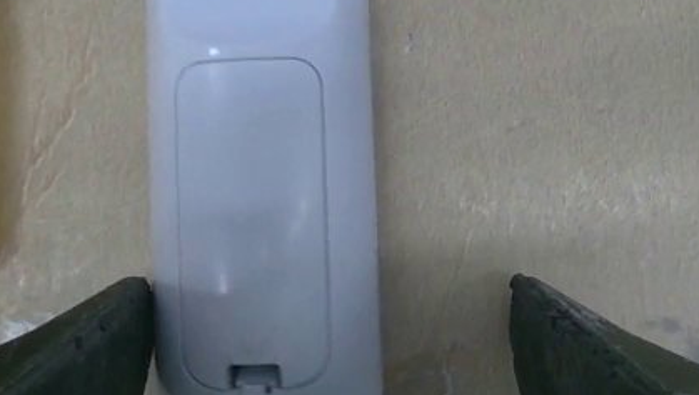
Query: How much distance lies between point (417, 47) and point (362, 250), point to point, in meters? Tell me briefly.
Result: Straight-line distance, point (417, 47) to point (362, 250): 0.047 m.
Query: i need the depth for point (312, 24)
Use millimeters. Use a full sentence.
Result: Point (312, 24) appears at a camera distance of 137 mm.
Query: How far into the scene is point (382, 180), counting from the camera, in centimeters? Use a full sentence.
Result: Along the camera's viewing axis, point (382, 180) is 15.6 cm out.
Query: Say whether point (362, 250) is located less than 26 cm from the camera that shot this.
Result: Yep.
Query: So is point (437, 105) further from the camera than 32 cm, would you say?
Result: Nope.
